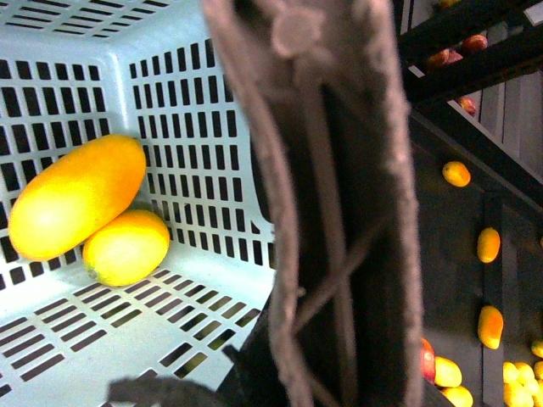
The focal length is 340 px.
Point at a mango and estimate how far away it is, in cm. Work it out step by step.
Pixel: (76, 209)
Edges: (54, 163), (100, 230)
Size in the image = √((100 − 54)² + (230 − 163)²) = 81 px
Actual size ≈ 5.8 cm
Depth = focal length × actual size ÷ size in the image = 340 × 5.8 ÷ 81 = 24.3 cm
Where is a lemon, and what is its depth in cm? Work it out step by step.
Pixel: (127, 247)
Edges: (93, 275), (163, 223)
Size in the image = √((163 − 93)² + (275 − 223)²) = 87 px
Actual size ≈ 7.0 cm
Depth = focal length × actual size ÷ size in the image = 340 × 7.0 ÷ 87 = 27.4 cm
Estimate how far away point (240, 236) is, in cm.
28.9
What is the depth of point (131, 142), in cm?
27.8
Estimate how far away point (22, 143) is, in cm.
25.2
